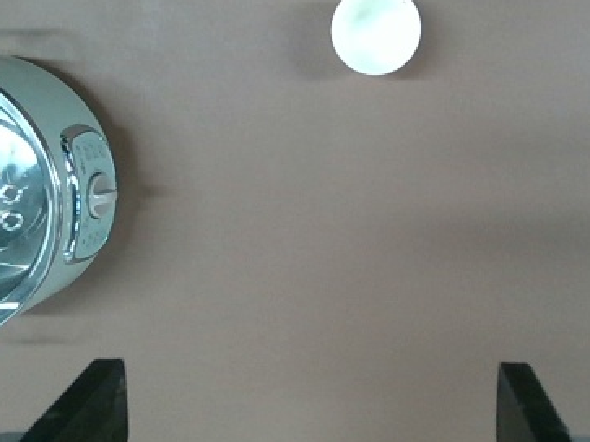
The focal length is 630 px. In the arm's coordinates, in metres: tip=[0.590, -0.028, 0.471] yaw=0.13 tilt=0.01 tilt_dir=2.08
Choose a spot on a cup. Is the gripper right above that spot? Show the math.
Cup: pixel (377, 30)
Spot straight below the gripper: (343, 181)
Error right in the picture ≈ 0.036 m
Error up in the picture ≈ 0.145 m
Picture right, in the arm's axes = (cos(yaw), sin(yaw)) = (cos(0.13), sin(0.13)) = (0.992, 0.130)
Picture up, in the arm's axes = (-sin(yaw), cos(yaw)) = (-0.130, 0.992)
Move = error right × picture right + error up × picture up = 0.036 × (0.992, 0.130) + 0.145 × (-0.130, 0.992) = (0.017, 0.149) m
Target = tip + move = (0.590, -0.028) + (0.017, 0.149) = (0.607, 0.121) m
Distance to move = √(0.017² + 0.149²) = 0.150 m
Lined up (within 0.02 m)? 0.150 ≥ 0.02, so no
